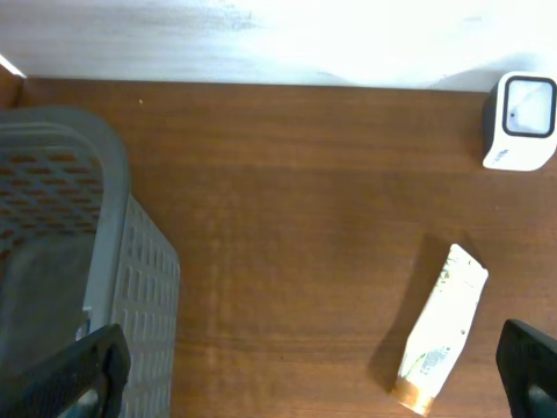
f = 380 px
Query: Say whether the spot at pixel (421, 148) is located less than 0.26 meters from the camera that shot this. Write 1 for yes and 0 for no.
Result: 0
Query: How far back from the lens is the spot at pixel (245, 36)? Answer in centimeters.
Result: About 54.8 centimeters.
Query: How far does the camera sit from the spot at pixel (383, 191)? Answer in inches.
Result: Approximately 22.1 inches.
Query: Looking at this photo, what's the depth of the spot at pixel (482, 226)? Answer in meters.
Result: Somewhere near 0.529 meters.
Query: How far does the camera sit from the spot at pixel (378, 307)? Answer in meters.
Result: Approximately 0.509 meters.
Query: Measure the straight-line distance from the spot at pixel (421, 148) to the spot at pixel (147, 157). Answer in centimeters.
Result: Somewhere around 43.5 centimeters.
